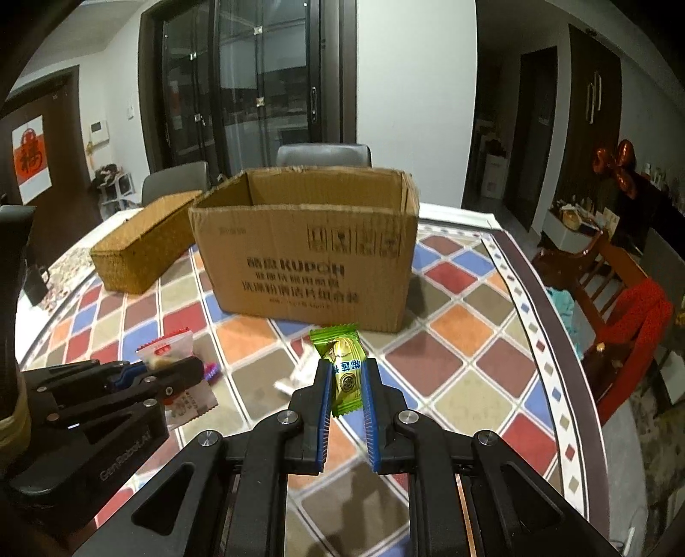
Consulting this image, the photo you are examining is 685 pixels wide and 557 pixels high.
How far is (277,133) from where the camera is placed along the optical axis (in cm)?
132.8

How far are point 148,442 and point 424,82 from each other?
144.9 cm

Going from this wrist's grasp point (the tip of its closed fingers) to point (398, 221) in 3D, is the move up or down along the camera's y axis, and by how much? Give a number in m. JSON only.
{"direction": "up", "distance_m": 0.096}

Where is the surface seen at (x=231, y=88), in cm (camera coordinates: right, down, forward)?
(-70.7, -127.0, 114.0)

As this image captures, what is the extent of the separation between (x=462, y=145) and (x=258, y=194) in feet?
3.938

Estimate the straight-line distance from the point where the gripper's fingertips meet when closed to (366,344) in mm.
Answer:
165

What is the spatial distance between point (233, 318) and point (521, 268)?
488 millimetres

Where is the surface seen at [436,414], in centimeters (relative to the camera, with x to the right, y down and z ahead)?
(8.5, 11.3, 22.4)

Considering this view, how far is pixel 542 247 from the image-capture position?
1.950 meters

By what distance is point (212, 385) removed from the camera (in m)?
0.244

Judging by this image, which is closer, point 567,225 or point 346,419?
point 346,419

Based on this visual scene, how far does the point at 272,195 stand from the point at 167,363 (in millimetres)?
293

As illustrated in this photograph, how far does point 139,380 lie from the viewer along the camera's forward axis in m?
0.102

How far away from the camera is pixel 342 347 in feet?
0.395

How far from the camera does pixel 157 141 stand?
4.444ft

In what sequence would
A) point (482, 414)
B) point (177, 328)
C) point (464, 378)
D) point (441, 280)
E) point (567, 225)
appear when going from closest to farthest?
point (482, 414) → point (464, 378) → point (177, 328) → point (441, 280) → point (567, 225)

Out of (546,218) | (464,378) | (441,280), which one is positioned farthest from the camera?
(546,218)

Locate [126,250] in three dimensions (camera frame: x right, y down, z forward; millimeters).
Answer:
(-355, -73, 313)

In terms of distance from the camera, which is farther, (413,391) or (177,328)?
(177,328)

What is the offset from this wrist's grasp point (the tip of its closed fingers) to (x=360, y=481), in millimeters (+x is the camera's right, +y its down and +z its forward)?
(10, 116, 48)

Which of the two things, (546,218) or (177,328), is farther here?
(546,218)

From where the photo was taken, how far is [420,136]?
3.661 feet

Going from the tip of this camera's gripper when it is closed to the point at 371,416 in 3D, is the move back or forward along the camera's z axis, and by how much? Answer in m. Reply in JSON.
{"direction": "back", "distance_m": 0.050}

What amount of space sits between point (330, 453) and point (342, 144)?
95.2 centimetres

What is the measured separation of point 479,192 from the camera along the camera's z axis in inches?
116.88

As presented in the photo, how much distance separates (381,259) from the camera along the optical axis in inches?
9.22

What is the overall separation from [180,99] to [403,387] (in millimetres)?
2169
